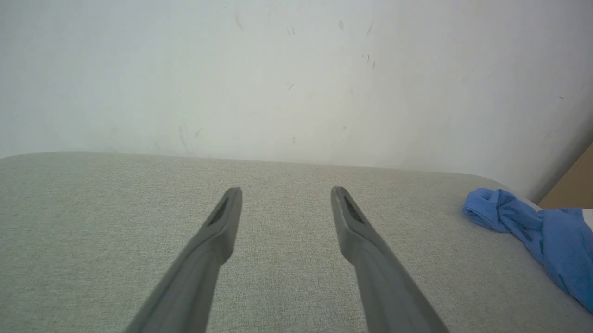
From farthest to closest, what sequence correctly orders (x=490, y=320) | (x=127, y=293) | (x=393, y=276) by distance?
(x=490, y=320)
(x=127, y=293)
(x=393, y=276)

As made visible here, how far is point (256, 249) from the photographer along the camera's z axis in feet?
0.814

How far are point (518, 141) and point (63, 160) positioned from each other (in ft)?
3.866

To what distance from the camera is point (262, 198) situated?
32.9 cm

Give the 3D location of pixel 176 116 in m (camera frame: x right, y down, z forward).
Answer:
(-0.267, -0.134, 0.503)

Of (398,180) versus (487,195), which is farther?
(398,180)

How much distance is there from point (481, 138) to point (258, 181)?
72.2 centimetres

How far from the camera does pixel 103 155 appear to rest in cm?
38.2

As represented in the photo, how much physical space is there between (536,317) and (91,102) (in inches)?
31.22

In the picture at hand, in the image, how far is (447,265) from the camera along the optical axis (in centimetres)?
27.1

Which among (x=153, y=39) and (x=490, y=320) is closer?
(x=490, y=320)

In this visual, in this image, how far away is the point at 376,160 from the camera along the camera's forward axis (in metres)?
0.664

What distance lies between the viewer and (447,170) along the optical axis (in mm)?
735

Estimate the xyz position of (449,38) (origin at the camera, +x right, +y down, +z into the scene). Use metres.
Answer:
(0.350, -0.319, 0.505)

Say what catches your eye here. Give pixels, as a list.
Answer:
- garment (551,236)

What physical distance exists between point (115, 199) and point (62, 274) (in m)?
0.111

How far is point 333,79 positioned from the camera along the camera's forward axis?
0.515 metres

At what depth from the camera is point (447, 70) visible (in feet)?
1.801
